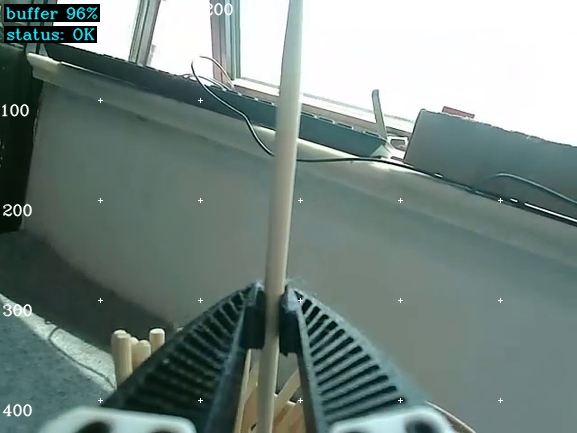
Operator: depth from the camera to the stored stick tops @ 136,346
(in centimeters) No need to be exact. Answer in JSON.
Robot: {"answer_cm": 15}
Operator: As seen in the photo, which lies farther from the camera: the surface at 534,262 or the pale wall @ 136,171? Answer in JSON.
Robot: {"answer": "pale wall @ 136,171"}
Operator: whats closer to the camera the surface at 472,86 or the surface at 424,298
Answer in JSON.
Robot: {"answer": "surface at 424,298"}
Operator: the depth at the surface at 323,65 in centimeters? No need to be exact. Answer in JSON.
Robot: {"answer_cm": 81}
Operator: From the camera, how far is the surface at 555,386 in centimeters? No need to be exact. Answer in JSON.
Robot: {"answer_cm": 34}
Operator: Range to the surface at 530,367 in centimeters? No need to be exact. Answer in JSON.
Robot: {"answer_cm": 35}
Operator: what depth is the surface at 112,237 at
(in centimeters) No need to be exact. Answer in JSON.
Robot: {"answer_cm": 57}
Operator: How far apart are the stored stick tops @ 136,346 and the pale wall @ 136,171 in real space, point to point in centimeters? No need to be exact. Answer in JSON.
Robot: {"answer_cm": 43}
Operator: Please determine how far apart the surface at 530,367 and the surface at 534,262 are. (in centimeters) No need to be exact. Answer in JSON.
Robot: {"answer_cm": 9}
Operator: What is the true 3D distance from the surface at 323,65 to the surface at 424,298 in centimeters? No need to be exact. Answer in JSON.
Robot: {"answer_cm": 57}
